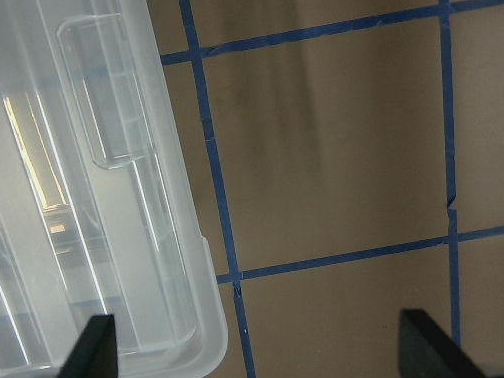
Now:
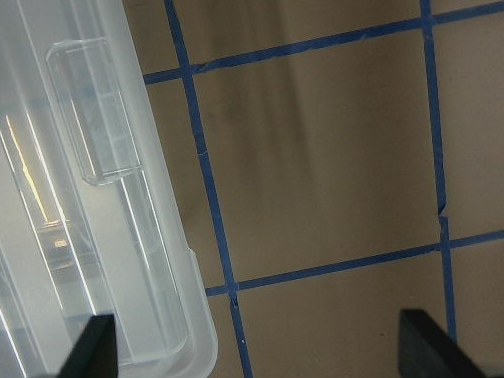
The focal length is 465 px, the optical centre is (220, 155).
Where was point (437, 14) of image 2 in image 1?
[455, 2]
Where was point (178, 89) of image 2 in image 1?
[187, 72]
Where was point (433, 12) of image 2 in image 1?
[451, 0]
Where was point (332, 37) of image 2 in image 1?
[348, 23]
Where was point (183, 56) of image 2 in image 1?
[193, 38]
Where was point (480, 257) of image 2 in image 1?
[487, 250]
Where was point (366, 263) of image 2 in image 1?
[373, 254]
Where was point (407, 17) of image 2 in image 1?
[424, 4]
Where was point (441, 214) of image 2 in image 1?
[450, 207]
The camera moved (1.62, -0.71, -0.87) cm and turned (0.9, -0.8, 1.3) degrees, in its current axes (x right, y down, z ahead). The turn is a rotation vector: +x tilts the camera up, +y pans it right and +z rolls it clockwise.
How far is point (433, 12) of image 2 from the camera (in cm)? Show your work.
Match in image 1: (451, 0)
Lens distortion: small
With the camera's turn undone = (451, 0) rotated by (-0.9, 0.8, -1.3) degrees = (454, 2)
Disparity in x = 454 - 433 = 21 px
Pixels from centre = 454 - 220 = 234 px
Depth = (focal length * move right - pixels from centre * move ahead) / disparity = (465 * 1.62 - 234 * (-0.87)) / 21 = (753.3 - (-203.58)) / 21 = 956.88 / 21 = 45.6 cm
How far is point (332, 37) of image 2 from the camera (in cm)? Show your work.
Match in image 1: (348, 23)
Lens distortion: small
With the camera's turn undone = (348, 23) rotated by (-0.9, 0.8, -1.3) degrees = (351, 27)
Disparity in x = 351 - 332 = 19 px
Pixels from centre = 351 - 220 = 131 px
Depth = (focal length * move right - pixels from centre * move ahead) / disparity = (465 * 1.62 - 131 * (-0.87)) / 19 = (753.3 - (-113.97)) / 19 = 867.27 / 19 = 45.6 cm
